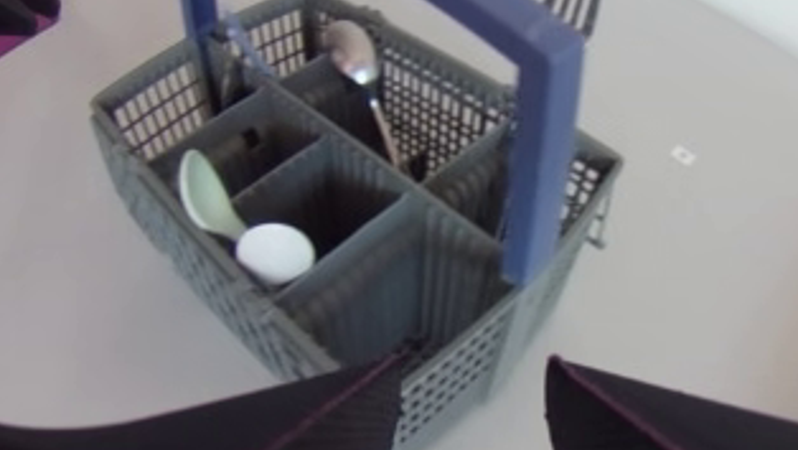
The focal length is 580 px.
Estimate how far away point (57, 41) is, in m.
0.465
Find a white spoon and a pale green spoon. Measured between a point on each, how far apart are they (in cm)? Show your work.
White spoon: at (275, 250), depth ~ 18.9 cm
Pale green spoon: at (207, 194), depth ~ 20.1 cm
Offset across the image ~ 3.9 cm
Depth offset = 20.1 - 18.9 = 1.2 cm
Straight-line distance = sqrt(offset across the image**2 + depth offset**2) = sqrt(3.9**2 + 1.2**2) = 4.1 cm
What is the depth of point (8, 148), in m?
0.367
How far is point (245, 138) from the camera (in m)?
0.270
